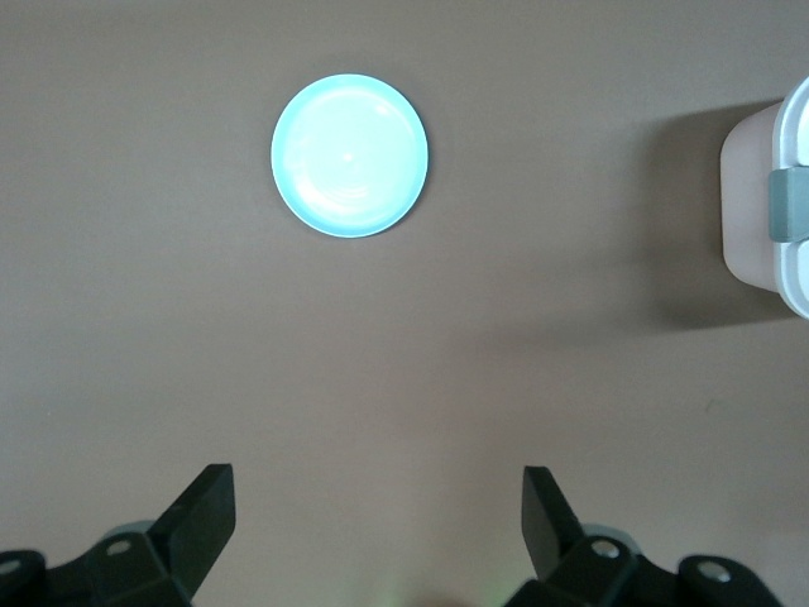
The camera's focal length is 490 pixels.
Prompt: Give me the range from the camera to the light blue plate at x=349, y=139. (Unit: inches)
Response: 22.8

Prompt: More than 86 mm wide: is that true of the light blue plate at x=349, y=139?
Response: yes

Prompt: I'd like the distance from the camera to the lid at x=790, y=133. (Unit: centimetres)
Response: 42.4

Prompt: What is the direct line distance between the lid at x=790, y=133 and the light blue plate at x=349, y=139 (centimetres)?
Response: 43.5

